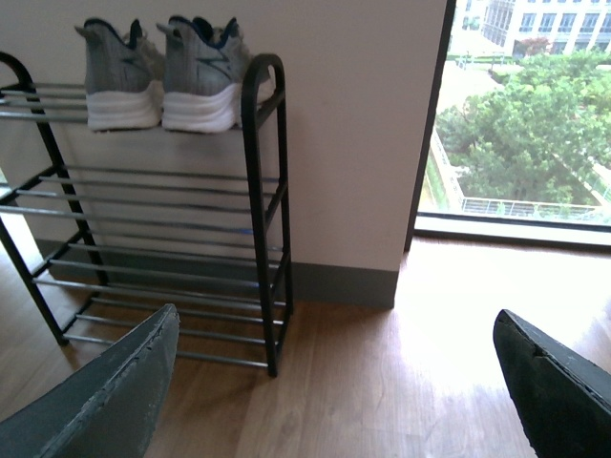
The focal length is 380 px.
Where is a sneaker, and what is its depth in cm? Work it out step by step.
Location: (124, 90)
Edges: (118, 34), (130, 127)
Apparent size = √((130 - 118)² + (127 - 34)²) = 94 px
Physical size ≈ 11.2 cm
Depth = focal length × physical size / apparent size = 380 × 11.2 / 94 = 45.3 cm
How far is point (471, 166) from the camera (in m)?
1.10
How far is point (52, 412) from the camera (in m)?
0.06
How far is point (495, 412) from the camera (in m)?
0.68
